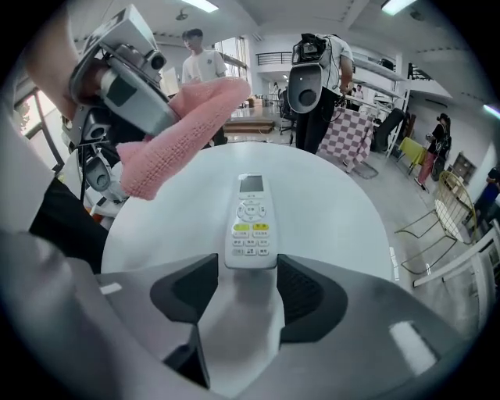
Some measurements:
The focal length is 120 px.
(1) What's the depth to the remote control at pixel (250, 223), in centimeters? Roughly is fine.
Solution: From where the picture was taken, the remote control at pixel (250, 223) is about 13 cm away.
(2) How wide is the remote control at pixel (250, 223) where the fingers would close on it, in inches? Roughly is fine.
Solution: The span of the remote control at pixel (250, 223) from edge to edge is 2 in.
